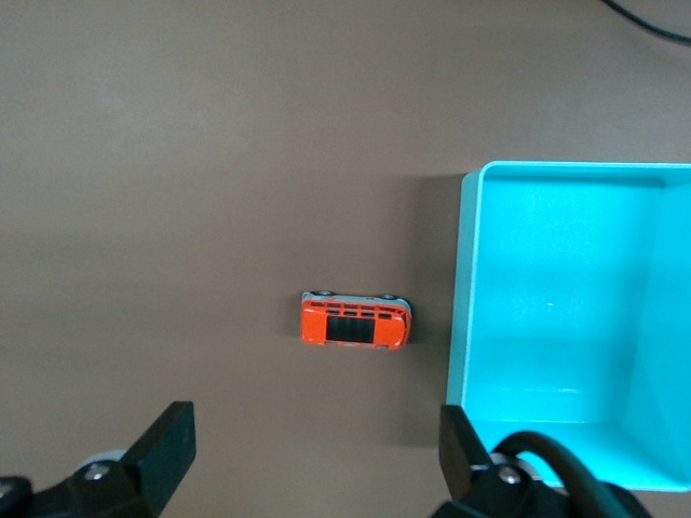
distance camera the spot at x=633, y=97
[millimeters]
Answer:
Approximately 436 mm.
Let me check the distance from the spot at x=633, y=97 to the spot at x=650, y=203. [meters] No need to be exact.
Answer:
Approximately 0.11 m.
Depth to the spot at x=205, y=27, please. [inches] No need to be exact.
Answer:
Approximately 17 in.
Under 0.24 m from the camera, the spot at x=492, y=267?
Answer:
No.
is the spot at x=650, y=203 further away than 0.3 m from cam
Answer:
Yes.
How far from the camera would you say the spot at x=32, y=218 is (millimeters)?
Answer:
Approximately 476 mm.
